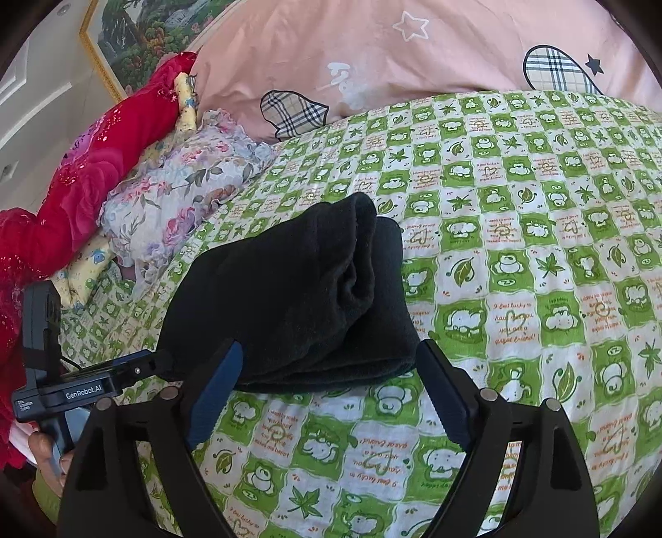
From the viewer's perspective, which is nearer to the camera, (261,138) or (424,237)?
(424,237)

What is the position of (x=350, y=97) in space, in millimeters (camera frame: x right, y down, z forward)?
(40, -318, 381)

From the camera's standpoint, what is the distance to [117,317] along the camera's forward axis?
0.39 metres

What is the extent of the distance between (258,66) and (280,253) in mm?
467

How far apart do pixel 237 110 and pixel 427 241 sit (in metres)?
0.57

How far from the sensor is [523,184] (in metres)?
0.20

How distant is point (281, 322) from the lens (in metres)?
0.15

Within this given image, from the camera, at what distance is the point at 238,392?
0.20 metres

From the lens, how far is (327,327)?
0.403ft

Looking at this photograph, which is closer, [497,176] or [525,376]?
[525,376]

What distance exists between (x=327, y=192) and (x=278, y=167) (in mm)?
176

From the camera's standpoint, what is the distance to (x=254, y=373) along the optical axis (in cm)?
14.8

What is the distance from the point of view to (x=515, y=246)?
0.17m

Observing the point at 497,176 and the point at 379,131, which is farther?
the point at 379,131

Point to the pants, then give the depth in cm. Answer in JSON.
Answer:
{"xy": [298, 298], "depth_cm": 15.2}

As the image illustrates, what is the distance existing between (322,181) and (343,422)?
12.05 inches

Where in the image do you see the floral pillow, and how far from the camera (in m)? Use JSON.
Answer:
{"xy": [173, 195], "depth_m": 0.444}

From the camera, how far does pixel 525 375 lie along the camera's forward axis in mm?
113

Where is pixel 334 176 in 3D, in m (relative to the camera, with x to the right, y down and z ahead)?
(0.009, -0.135, 0.342)
